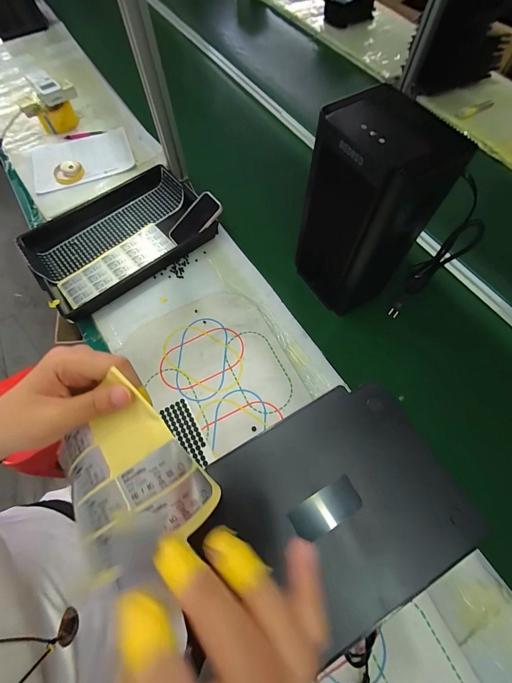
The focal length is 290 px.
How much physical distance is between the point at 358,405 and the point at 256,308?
1.499 ft

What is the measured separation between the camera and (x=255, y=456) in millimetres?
235

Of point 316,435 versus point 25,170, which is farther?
point 25,170

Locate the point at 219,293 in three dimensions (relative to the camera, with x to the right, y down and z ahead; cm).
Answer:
(-8.7, -11.3, 68.4)

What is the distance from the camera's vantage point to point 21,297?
1672mm

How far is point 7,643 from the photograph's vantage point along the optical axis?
168 millimetres

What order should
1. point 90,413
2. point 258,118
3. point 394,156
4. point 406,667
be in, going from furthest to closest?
point 258,118 → point 406,667 → point 394,156 → point 90,413

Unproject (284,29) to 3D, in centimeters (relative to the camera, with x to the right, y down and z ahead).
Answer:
(11.5, -126.9, 118.1)

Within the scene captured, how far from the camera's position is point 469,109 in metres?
0.942

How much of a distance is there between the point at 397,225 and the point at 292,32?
129.6 cm

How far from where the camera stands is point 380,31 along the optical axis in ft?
3.903

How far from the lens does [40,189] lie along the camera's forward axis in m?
0.831

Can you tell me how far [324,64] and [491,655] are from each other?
65.26 inches

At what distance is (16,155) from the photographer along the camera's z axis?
0.919 metres

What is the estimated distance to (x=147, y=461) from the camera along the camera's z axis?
0.191m

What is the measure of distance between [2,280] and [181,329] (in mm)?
1842

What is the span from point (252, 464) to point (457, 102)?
1.354 m

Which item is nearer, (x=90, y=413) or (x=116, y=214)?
(x=90, y=413)

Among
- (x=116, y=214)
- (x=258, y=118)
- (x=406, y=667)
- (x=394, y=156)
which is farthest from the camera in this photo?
(x=258, y=118)

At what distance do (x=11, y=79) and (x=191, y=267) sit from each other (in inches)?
46.26

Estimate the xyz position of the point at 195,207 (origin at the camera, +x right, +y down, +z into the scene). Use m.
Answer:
(-0.153, -0.337, 0.731)

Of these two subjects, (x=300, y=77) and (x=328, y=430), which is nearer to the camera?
(x=328, y=430)

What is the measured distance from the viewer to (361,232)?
47.8 cm
